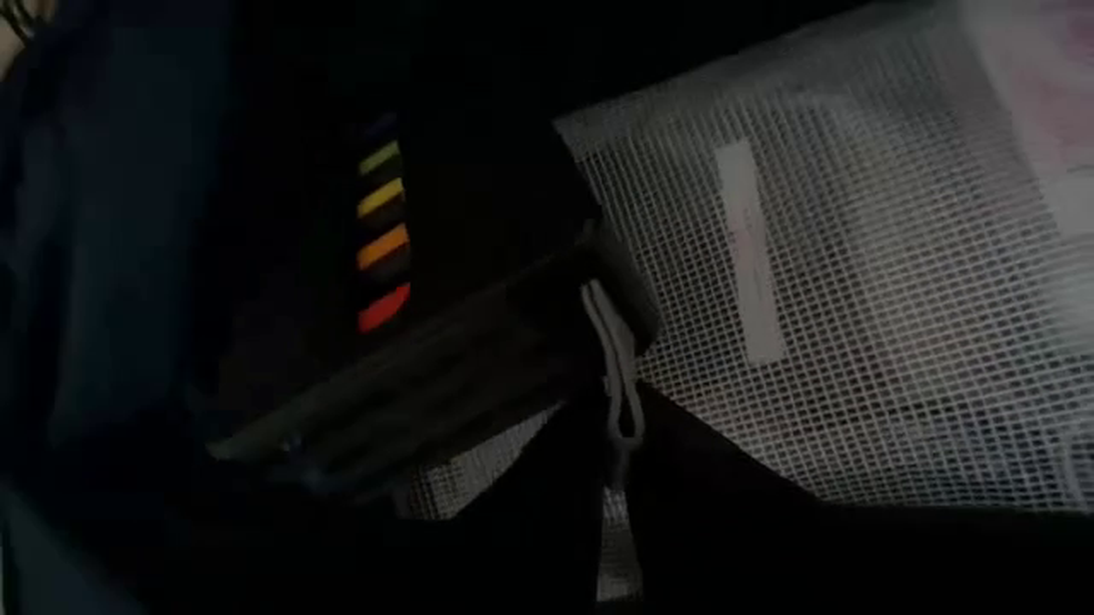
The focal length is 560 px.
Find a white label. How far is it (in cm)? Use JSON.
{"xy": [764, 349], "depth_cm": 18.6}
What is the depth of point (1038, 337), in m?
0.159
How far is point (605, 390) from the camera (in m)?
0.100
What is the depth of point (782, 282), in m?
0.189
